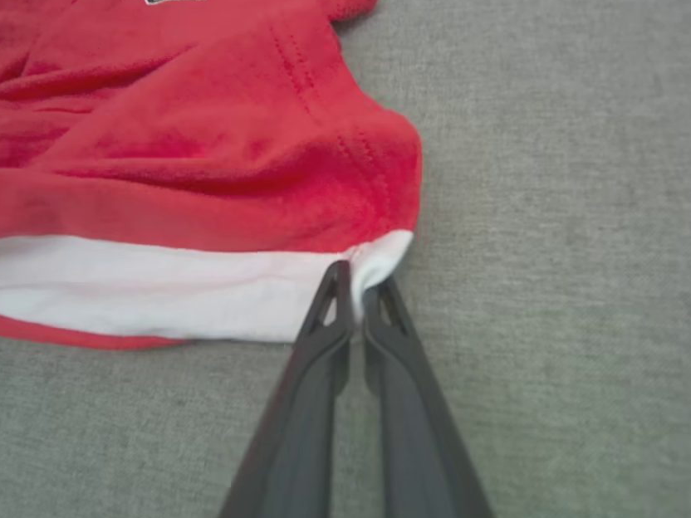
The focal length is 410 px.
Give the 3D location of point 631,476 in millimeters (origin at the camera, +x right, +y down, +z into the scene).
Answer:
(64, 48, 87)

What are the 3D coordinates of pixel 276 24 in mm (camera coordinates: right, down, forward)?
(-23, -79, 135)

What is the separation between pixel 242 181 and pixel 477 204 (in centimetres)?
6.8

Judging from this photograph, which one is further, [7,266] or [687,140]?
[7,266]

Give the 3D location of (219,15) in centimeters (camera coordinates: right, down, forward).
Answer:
(-5.0, -9.7, 15.9)

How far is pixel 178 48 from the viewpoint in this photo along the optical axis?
0.15 meters

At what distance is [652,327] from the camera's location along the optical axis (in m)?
0.10

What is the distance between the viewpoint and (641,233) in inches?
4.09

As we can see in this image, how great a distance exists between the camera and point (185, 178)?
0.12 metres

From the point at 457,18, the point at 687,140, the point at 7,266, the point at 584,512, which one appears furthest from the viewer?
the point at 457,18

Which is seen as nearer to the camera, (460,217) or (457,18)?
(460,217)

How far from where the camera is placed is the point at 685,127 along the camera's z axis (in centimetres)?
11.3

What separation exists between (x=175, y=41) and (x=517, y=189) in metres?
0.14

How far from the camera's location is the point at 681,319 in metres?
0.10

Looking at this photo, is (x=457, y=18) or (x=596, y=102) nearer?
(x=596, y=102)

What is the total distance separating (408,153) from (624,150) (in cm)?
6.6

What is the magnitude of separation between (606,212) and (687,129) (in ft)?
0.13

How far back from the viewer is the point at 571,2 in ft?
0.47

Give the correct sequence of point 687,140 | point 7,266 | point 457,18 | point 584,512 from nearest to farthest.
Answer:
point 584,512 → point 687,140 → point 7,266 → point 457,18

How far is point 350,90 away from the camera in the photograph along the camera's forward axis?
5.12 inches

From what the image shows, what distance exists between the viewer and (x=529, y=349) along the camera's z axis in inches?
3.95

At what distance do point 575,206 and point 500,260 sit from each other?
0.03m
